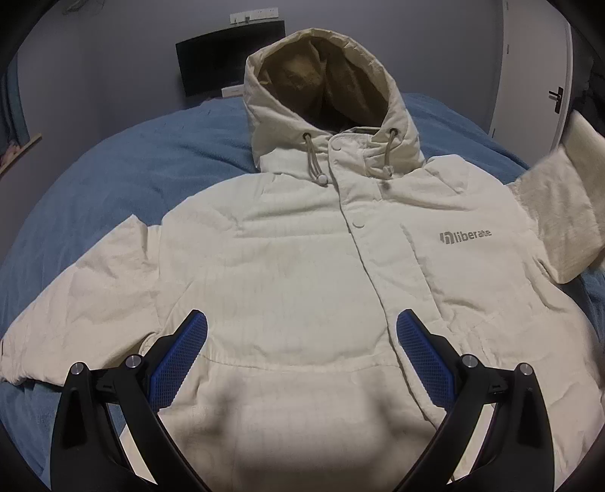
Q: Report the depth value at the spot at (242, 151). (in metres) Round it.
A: 0.39 m
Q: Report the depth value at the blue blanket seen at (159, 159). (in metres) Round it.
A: 0.42 m
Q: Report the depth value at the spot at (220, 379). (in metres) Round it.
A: 0.15 m
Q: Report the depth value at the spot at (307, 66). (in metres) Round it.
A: 0.29 m
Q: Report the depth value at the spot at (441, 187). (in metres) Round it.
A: 0.28 m
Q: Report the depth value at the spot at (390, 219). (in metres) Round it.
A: 0.26 m
